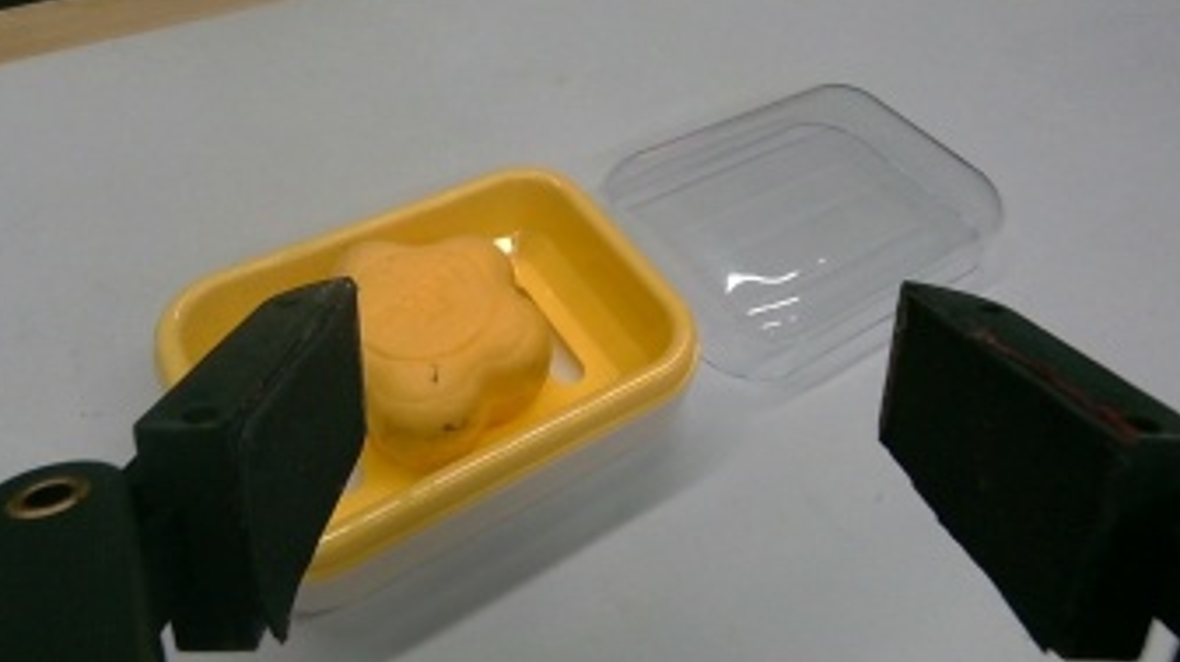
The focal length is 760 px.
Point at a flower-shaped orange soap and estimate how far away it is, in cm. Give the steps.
Location: (453, 327)
Endpoints: (433, 247), (472, 446)
Size in the image = sqrt((472 - 433)^2 + (446 - 247)^2) = 203 px
Actual size ≈ 5.5 cm
Depth = focal length * actual size / size in the image = 760 * 5.5 / 203 = 20.6 cm
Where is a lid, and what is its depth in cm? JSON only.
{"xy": [803, 204], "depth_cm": 29.4}
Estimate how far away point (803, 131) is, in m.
0.325
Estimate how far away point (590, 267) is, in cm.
23.5
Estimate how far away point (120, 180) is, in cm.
28.5
